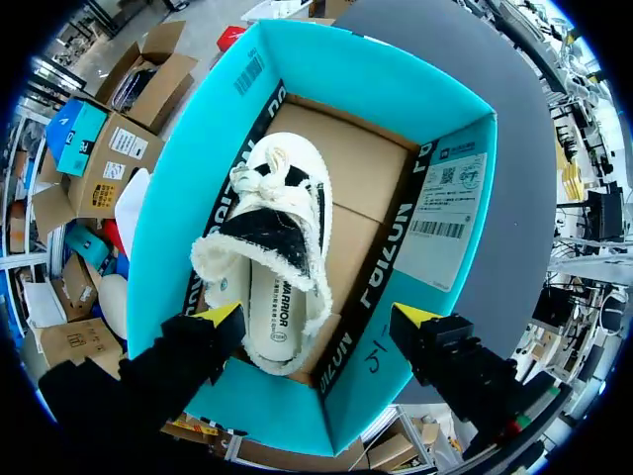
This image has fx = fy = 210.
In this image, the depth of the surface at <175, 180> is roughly 0.123 metres.
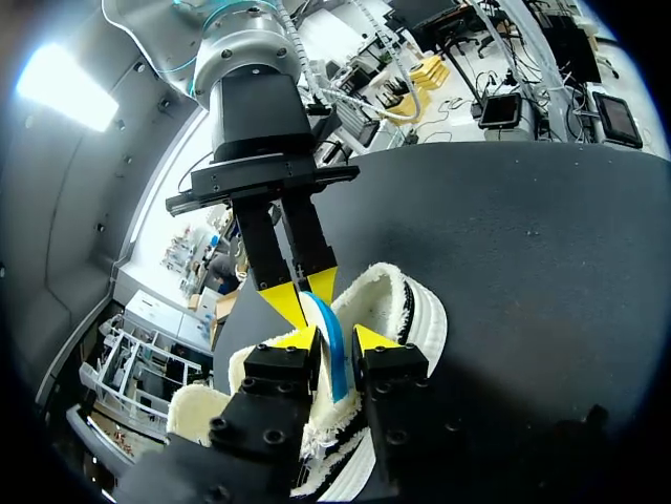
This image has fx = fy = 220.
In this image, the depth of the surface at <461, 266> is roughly 0.148 metres.
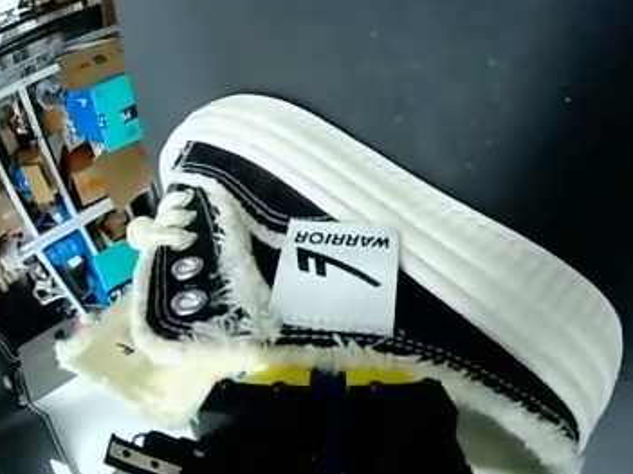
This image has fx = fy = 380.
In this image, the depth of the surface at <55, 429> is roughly 2.649 metres.
